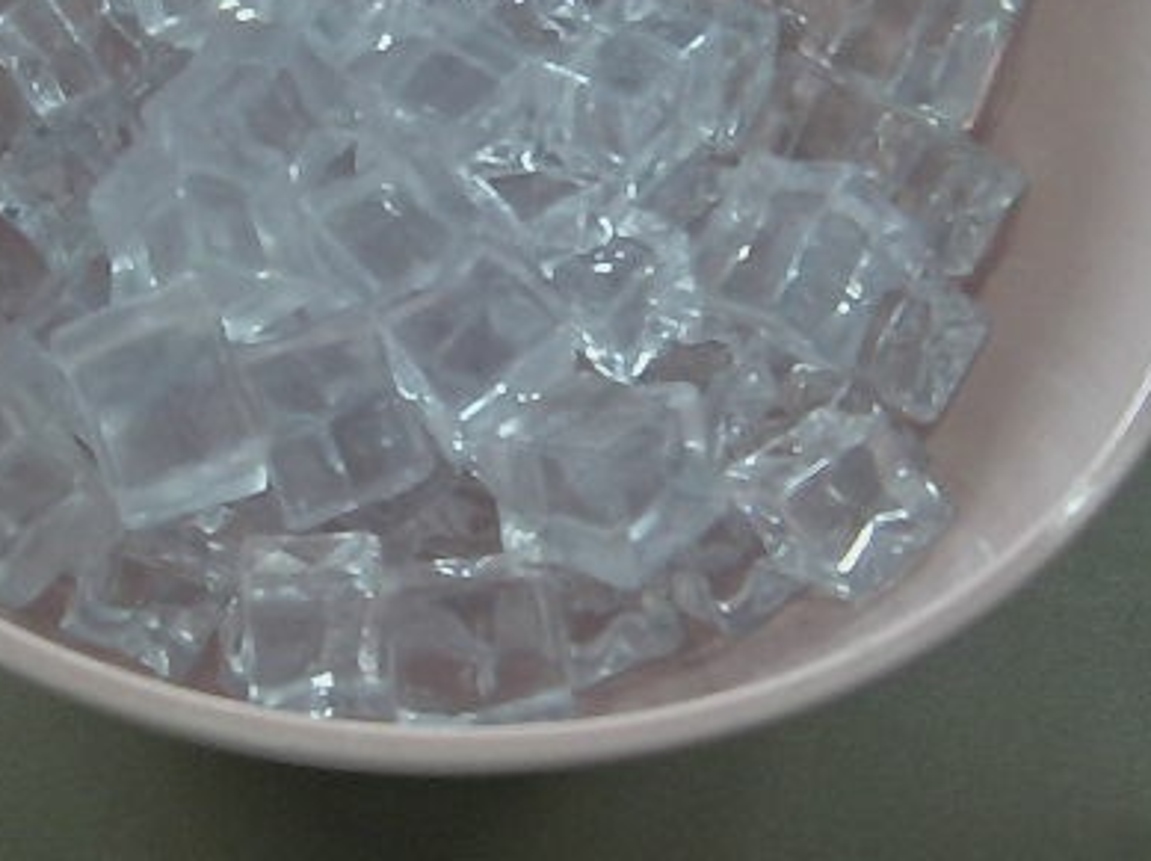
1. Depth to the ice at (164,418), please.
18.4 cm
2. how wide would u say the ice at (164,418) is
2.2 cm
